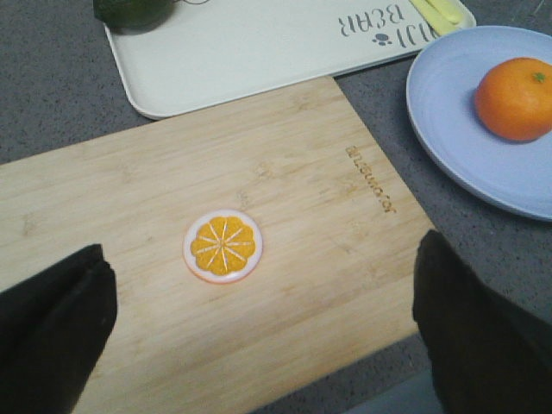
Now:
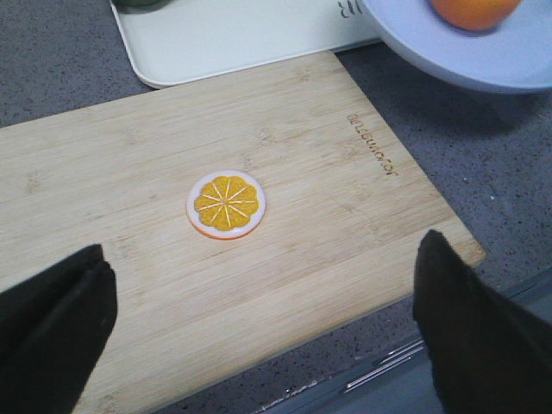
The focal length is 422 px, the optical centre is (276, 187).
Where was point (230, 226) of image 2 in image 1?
[227, 270]
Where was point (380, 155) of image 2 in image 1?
[379, 191]
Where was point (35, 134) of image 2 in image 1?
[30, 173]
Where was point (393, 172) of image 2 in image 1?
[392, 209]
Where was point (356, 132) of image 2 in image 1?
[355, 166]
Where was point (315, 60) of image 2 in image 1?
[314, 87]
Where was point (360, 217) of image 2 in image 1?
[357, 258]
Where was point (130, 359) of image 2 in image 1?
[129, 412]
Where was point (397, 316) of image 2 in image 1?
[393, 360]
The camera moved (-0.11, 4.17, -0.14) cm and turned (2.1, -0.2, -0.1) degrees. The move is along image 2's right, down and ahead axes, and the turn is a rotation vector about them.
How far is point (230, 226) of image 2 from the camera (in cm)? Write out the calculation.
Same point in image 1: (227, 270)
Lens distortion: small
Corrected for the turn = (227, 270) rotated by (-2.1, 0.2, 0.1) degrees = (228, 286)
Shift in y = 286 − 226 = 60 px
Pixels from centre = 286 − 187 = 99 px
Depth = (focal length × move down − pixels from centre × move ahead) / shift = (422 × 4.17 − 99 × (-0.14)) / 60 = (1759.74 − (-13.86)) / 60 = 1773.6 / 60 = 29.6 cm
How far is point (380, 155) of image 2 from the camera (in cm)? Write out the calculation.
Same point in image 1: (379, 191)
Lens distortion: small
Corrected for the turn = (379, 191) rotated by (-2.1, 0.2, 0.1) degrees = (381, 207)
Shift in y = 207 − 155 = 52 px
Pixels from centre = 207 − 187 = 20 px
Depth = (focal length × move down − pixels from centre × move ahead) / shift = (422 × 4.17 − 20 × (-0.14)) / 52 = (1759.74 − (-2.8)) / 52 = 1762.54 / 52 = 33.9 cm
